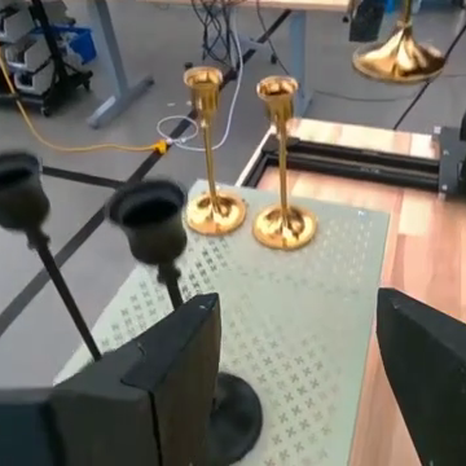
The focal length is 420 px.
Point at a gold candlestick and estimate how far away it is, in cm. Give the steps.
Pixel: (284, 228)
Edges: (284, 77), (284, 249)
Apparent size = 249 - 77 = 172 px
Real size ≈ 16.2 cm
Distance from the camera = focal length · real size / apparent size = 420 · 16.2 / 172 = 39.6 cm
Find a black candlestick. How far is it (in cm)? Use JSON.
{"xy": [3, 179], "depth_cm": 17.8}
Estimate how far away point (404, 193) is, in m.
0.71
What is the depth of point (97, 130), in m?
2.56
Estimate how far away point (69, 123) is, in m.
2.62
